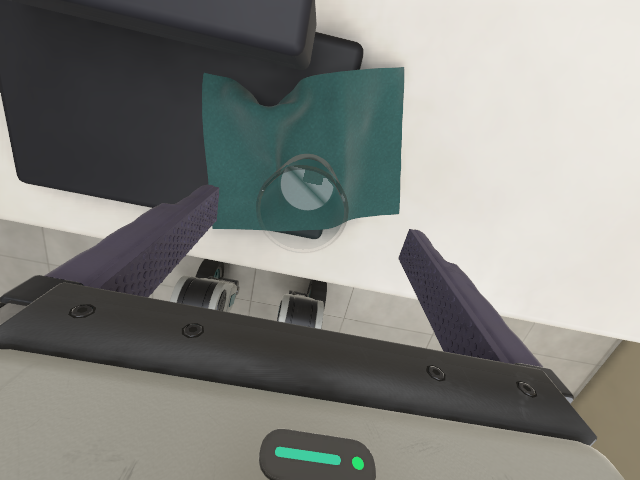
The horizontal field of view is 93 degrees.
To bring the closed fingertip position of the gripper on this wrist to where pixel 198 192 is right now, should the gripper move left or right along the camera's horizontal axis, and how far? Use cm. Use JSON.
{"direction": "left", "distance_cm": 6.7}

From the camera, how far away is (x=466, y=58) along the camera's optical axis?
265 mm

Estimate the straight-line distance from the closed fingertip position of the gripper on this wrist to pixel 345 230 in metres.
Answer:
0.128

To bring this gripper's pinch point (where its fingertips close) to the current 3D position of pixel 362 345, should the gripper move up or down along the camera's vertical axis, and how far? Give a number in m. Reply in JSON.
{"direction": "down", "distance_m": 0.037}

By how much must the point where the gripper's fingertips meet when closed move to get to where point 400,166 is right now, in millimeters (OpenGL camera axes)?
(85, 62, -94)

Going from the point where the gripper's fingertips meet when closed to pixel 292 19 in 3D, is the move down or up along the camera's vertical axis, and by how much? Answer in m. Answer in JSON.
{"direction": "up", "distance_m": 0.095}

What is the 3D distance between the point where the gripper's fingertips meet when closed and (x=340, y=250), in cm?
13.9

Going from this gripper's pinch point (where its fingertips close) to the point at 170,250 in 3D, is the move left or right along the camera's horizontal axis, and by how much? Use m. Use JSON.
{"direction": "left", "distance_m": 0.063}

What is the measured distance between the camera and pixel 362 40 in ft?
0.854

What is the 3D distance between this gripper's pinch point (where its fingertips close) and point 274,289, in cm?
106.8

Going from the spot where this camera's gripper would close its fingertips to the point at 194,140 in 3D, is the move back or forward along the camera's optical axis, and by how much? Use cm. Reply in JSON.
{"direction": "forward", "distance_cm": 6.5}

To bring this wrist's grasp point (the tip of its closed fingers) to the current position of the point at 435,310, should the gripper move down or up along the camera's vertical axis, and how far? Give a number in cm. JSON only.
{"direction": "down", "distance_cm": 4.5}

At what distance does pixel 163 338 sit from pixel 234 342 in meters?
0.015

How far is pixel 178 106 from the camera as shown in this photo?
0.262 metres

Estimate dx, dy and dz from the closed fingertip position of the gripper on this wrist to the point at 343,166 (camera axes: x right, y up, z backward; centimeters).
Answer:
(2.6, 5.7, -7.4)

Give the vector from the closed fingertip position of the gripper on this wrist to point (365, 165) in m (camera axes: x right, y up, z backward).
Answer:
(0.049, 0.063, -0.092)

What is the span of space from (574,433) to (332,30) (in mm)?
295

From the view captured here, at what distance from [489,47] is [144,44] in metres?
0.287

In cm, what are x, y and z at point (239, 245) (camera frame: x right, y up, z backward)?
(-9.0, -0.6, -34.0)

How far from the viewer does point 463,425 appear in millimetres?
63
